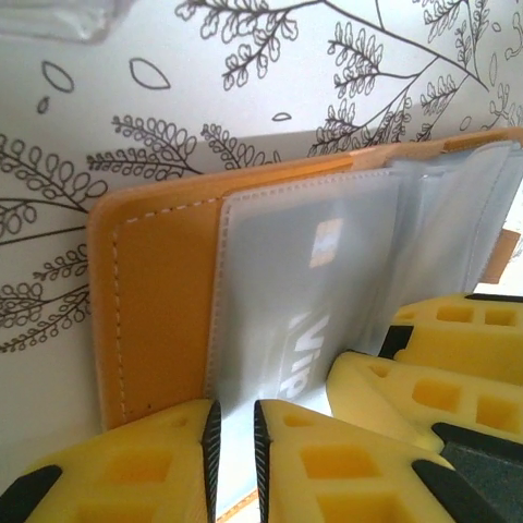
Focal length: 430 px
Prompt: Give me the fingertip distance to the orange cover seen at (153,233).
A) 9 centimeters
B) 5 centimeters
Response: B)

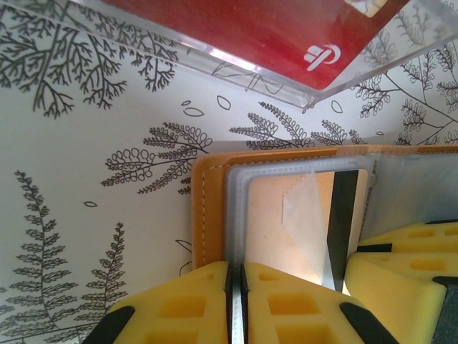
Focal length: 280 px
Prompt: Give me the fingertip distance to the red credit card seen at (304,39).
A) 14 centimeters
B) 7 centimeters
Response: B)

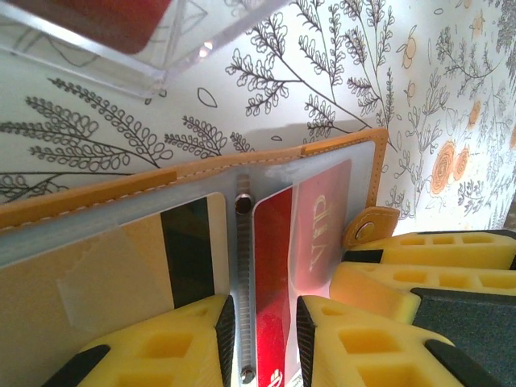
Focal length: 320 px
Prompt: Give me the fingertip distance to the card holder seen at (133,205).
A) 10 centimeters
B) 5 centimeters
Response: B)

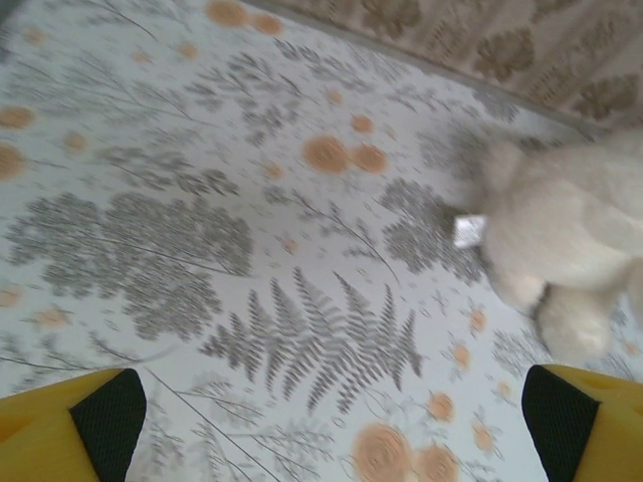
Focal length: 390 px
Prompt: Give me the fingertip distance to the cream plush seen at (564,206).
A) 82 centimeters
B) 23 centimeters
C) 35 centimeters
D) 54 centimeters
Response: B)

